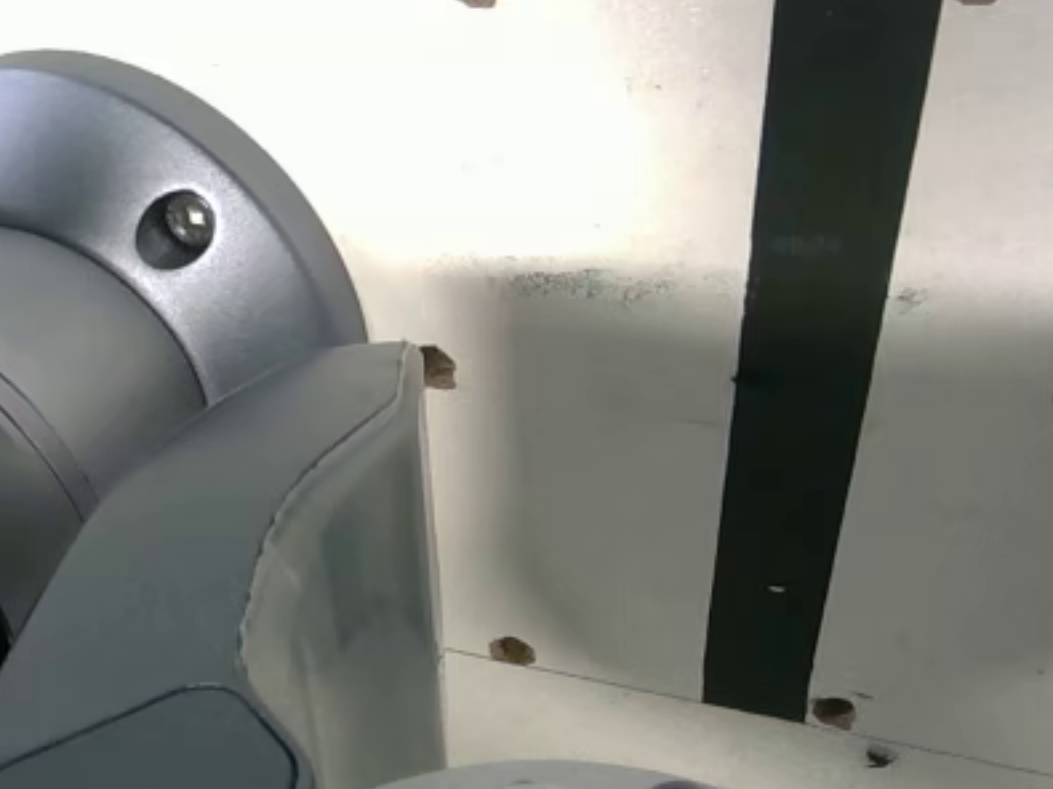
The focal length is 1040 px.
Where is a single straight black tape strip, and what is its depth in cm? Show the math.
Pixel: (833, 291)
Endpoints: (749, 273), (885, 299)
Span in pixels = √((885 − 749)² + (299 − 273)²) = 138 px
Real span ≈ 2.0 cm
Distance = focal length × real span ÷ span in pixels = 1040 × 2.0 ÷ 138 = 15.1 cm
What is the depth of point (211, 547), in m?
0.087
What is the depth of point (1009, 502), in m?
0.165
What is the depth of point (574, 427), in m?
0.185
